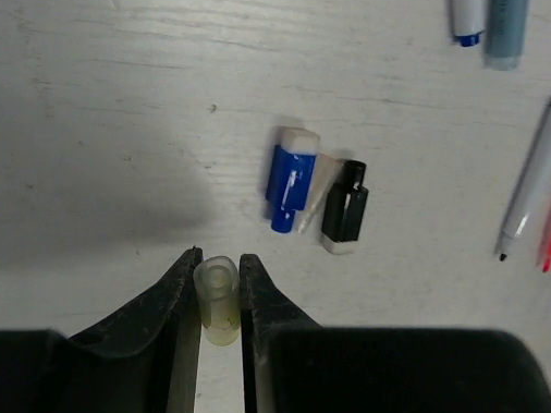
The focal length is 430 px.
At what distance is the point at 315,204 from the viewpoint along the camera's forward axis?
18.3 cm

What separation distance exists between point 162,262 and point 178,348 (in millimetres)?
88

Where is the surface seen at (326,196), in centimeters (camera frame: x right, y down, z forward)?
(2.1, -0.4, 18.4)

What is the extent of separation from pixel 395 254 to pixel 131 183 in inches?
5.24

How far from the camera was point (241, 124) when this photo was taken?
0.513 feet

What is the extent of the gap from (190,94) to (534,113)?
16.6 cm

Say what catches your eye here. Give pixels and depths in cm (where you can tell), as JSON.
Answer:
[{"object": "clear yellowish cap", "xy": [216, 300]}, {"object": "blue cap", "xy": [289, 179], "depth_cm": 16.1}, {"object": "black cap", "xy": [345, 204], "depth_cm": 17.7}, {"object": "table", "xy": [62, 80], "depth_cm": 12.7}]

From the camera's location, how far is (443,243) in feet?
0.742

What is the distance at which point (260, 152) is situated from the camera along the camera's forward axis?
0.164 meters

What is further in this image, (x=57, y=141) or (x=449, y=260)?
(x=449, y=260)

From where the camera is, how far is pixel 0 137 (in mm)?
126

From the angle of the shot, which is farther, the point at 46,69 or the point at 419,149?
the point at 419,149

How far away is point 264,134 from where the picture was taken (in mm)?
162

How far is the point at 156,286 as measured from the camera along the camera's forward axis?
0.107m

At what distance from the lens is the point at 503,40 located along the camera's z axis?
17.8 cm

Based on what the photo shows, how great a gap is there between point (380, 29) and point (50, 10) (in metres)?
0.113

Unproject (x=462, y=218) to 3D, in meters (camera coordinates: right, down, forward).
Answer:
(0.094, 0.006, 0.224)

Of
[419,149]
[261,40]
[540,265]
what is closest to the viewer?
[261,40]
